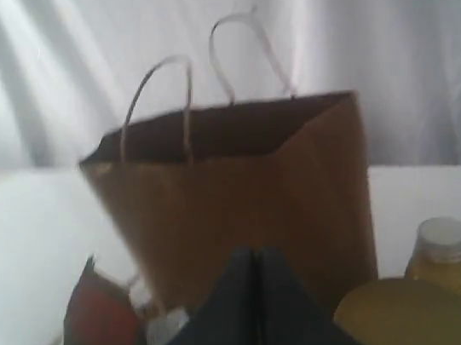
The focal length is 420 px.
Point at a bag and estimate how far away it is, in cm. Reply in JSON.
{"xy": [239, 203], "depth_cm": 34.7}
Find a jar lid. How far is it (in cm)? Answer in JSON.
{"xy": [414, 330], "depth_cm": 27.2}
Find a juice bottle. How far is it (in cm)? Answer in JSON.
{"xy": [446, 248], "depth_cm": 33.9}
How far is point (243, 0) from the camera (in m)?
0.81
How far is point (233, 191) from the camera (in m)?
0.34
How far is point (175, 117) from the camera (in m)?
0.53
